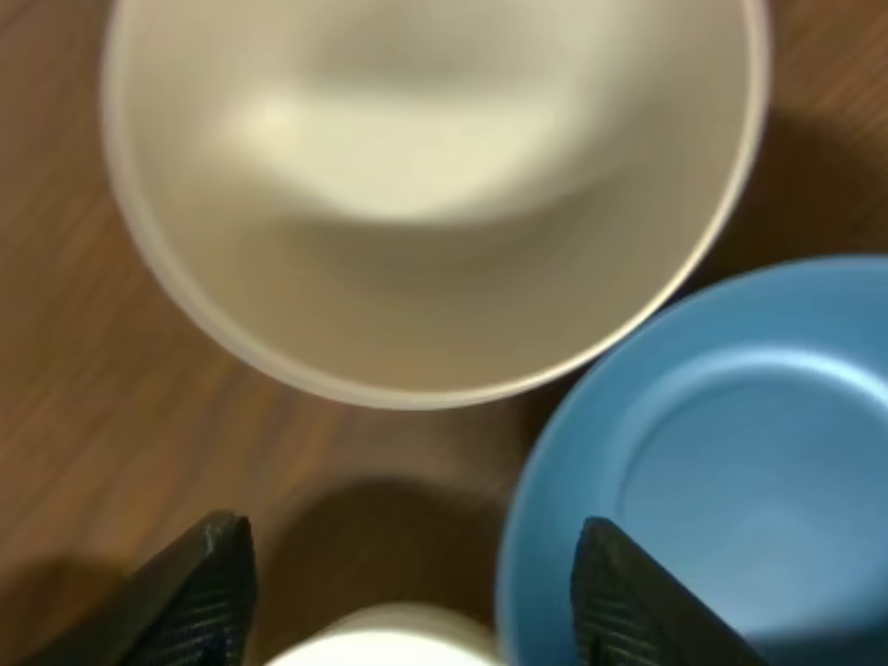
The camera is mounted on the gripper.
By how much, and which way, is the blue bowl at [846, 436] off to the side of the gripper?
right: 5.5 in

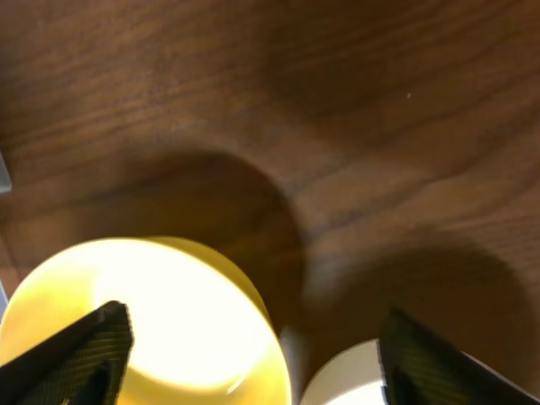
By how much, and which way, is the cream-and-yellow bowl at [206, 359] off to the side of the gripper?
left: 0.9 in

